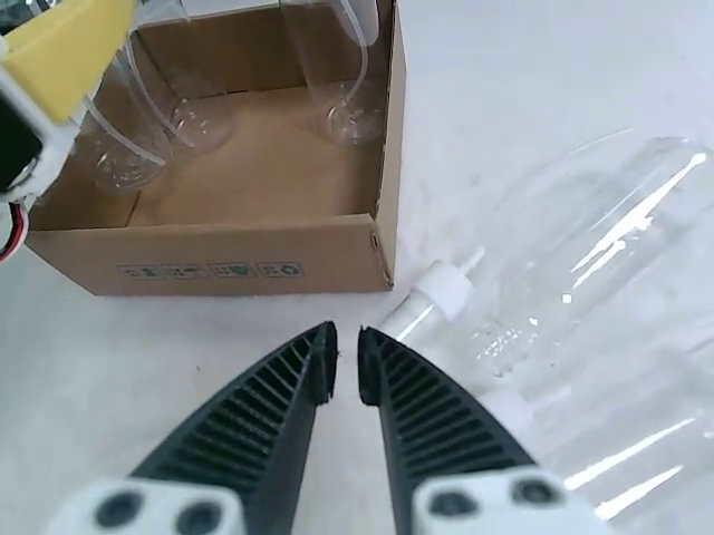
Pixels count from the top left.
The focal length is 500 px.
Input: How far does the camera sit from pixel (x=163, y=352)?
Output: Around 23.4 cm
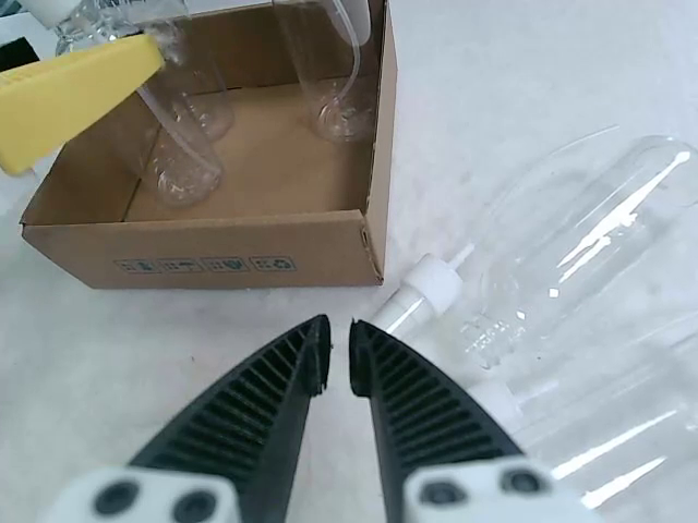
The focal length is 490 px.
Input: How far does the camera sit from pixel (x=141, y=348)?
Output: Around 23.5 cm
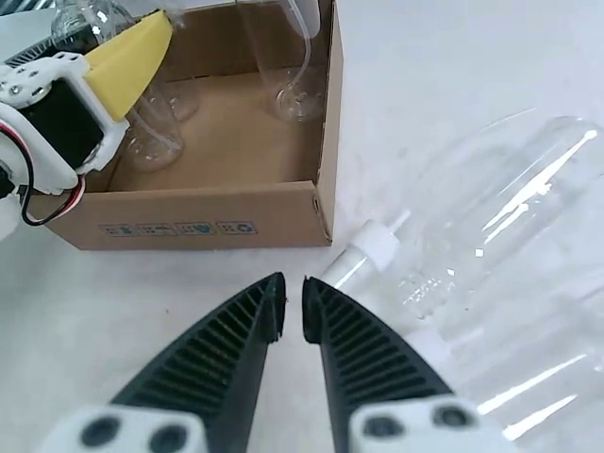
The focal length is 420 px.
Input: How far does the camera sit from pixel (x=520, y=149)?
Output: Around 24.0 cm
